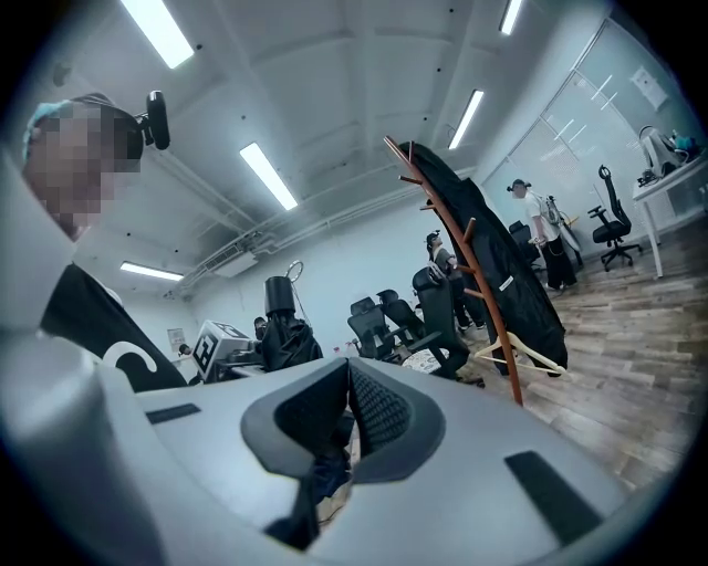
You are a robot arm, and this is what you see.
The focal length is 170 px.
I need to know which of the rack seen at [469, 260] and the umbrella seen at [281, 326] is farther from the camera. the rack
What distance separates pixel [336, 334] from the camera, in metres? 3.35 m
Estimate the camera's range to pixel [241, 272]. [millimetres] 3749 mm
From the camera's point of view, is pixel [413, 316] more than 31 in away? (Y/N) Y
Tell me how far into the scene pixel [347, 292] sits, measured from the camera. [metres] 3.48 m
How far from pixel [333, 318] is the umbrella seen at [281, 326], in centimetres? 332 cm
